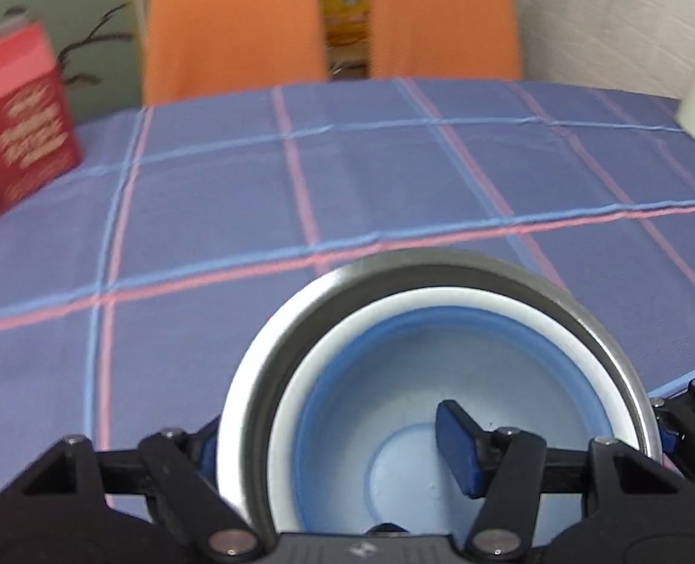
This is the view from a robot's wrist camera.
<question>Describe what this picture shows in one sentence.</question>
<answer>A black gripper reaches over nested round bowls, one metallic and one white and blue inside, on a table with a blue checked cloth, with a red carton and orange chair backs further away.</answer>
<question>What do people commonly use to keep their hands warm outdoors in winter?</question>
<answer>Gloves or mittens</answer>
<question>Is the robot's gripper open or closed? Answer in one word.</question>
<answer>Open</answer>
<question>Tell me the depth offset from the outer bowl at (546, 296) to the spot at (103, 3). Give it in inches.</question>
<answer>35.0 in.</answer>
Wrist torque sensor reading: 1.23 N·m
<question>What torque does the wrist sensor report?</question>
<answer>The wrist sensor reports 1.23 N·m.</answer>
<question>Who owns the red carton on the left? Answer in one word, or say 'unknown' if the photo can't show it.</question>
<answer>Unknown</answer>
